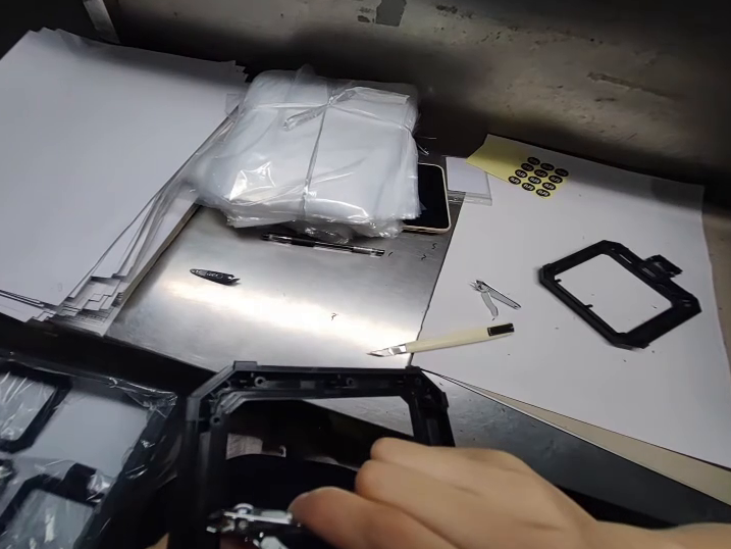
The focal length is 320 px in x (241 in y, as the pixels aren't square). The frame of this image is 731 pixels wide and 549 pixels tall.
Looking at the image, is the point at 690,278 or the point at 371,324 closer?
the point at 371,324

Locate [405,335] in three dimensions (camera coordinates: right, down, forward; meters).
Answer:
(0.039, 0.086, 0.370)

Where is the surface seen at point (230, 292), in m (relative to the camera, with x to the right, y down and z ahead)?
(-0.149, 0.027, 0.334)

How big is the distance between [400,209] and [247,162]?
0.18 meters

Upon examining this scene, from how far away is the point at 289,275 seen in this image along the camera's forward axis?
0.37 m

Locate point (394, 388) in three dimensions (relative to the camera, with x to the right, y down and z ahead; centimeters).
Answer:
(1.4, 8.3, 18.6)

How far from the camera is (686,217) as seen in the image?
58.3 cm

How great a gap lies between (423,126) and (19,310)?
59.6 cm

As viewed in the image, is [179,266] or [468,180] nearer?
[179,266]

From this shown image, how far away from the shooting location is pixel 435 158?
1.708 feet

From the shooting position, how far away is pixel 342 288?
377 millimetres

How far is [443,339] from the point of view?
379 millimetres

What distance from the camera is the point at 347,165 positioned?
36.1cm

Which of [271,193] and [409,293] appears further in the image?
[409,293]

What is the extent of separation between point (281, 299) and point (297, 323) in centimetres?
3.8

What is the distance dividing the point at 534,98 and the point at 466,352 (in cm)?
45.2

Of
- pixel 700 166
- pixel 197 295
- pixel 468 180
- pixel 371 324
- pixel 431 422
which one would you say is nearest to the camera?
pixel 431 422

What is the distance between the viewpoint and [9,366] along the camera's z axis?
0.40 metres

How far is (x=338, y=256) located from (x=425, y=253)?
0.11 meters

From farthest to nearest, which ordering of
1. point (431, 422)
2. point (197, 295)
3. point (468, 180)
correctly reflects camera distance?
point (468, 180) > point (197, 295) > point (431, 422)

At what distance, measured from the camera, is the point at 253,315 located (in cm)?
32.9

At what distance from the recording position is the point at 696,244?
56.2 centimetres

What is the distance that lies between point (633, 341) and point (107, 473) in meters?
0.71
